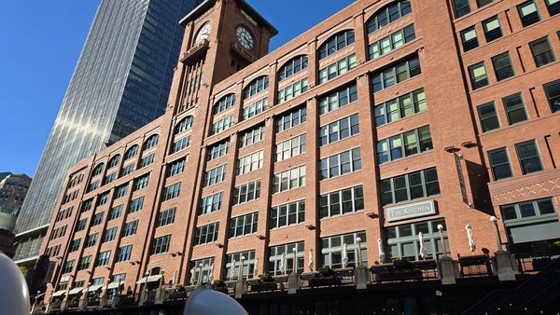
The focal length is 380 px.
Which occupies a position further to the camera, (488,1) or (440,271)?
(488,1)

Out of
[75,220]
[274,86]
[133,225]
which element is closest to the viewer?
[274,86]

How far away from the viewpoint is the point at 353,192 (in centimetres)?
2795

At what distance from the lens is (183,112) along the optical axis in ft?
166

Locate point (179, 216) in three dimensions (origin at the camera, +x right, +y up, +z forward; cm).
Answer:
(-1087, -642, 4122)

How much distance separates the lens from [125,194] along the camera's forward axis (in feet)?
181

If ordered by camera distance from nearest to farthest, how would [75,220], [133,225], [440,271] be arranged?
[440,271], [133,225], [75,220]

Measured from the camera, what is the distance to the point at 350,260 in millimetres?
25875

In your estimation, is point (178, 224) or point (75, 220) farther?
point (75, 220)

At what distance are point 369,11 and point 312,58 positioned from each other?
6.57 m

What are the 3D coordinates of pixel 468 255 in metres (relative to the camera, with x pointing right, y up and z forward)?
(9.93, -5.20, 20.09)

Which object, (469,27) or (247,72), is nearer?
(469,27)

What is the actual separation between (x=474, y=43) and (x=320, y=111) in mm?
13118

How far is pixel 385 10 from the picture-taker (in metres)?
32.6

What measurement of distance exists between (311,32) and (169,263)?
27.6 metres

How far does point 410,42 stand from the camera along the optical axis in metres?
29.0

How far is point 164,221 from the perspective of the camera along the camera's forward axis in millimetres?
44531

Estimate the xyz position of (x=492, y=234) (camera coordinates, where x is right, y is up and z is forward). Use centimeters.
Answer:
(1106, -401, 1983)

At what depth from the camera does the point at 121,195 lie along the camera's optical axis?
5612 cm

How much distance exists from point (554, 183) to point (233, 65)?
4119 cm

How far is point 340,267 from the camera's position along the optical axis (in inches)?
1026

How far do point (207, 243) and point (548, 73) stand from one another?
2984 cm

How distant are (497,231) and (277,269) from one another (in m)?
16.6
